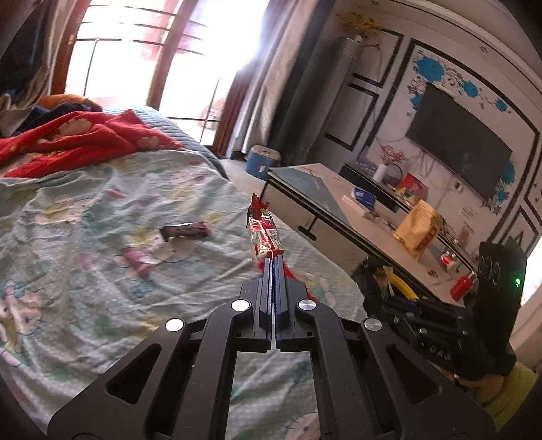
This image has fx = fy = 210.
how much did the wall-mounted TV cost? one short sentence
I can't tell the TV's price from the photo.
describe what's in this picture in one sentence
A black gripper reaches over a bed with a patterned sheet and a couple of small wrappers on it, with a cluttered desk, a wall-mounted TV and a bright window in the background.
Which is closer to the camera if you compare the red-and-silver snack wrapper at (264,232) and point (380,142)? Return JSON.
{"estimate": "red-and-silver snack wrapper at (264,232)"}
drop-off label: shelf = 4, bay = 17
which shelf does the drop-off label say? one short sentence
The label says shelf 4.
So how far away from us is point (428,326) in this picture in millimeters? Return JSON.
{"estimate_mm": 112}
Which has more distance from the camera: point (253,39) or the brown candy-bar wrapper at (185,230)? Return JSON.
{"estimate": "point (253,39)"}
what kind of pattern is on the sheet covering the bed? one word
Floral
